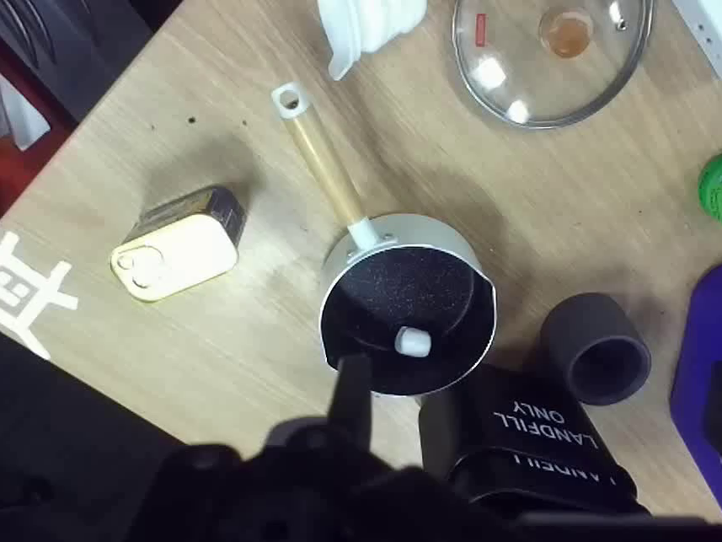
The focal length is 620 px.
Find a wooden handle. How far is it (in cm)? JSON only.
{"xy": [325, 165], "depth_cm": 48.5}
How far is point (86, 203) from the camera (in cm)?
56.6
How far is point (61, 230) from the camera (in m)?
0.575
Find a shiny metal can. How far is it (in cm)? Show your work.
Pixel: (179, 249)
Endpoints: (112, 271), (245, 217)
Size in the image = √((245 − 112)² + (271 − 217)²) = 144 px
Actual size ≈ 11.8 cm
Distance = focal length × actual size ÷ size in the image = 620 × 11.8 ÷ 144 = 50.8 cm
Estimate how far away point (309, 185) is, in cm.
58.2
